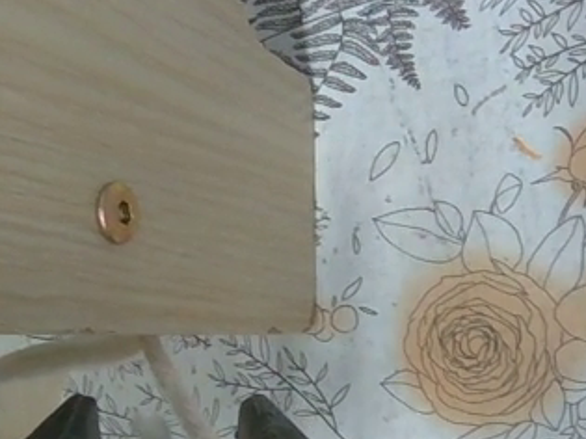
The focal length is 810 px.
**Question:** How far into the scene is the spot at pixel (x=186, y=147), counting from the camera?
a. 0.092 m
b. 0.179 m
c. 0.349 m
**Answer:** b. 0.179 m

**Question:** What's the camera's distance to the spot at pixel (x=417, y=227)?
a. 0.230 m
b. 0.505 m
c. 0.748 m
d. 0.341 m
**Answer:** a. 0.230 m

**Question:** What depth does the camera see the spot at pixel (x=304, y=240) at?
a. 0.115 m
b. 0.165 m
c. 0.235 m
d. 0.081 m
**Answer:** c. 0.235 m

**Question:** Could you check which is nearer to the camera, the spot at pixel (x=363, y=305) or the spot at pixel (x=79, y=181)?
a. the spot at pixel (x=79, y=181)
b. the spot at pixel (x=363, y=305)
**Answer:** a. the spot at pixel (x=79, y=181)

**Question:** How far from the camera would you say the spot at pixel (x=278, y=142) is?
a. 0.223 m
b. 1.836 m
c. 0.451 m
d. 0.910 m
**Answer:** a. 0.223 m

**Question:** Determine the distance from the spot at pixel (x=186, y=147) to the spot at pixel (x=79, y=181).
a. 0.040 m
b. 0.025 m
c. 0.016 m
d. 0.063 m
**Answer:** a. 0.040 m

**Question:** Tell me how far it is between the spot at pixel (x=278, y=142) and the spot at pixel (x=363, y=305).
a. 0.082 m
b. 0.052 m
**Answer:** b. 0.052 m

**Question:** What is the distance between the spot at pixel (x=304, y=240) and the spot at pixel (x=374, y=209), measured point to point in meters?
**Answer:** 0.022 m

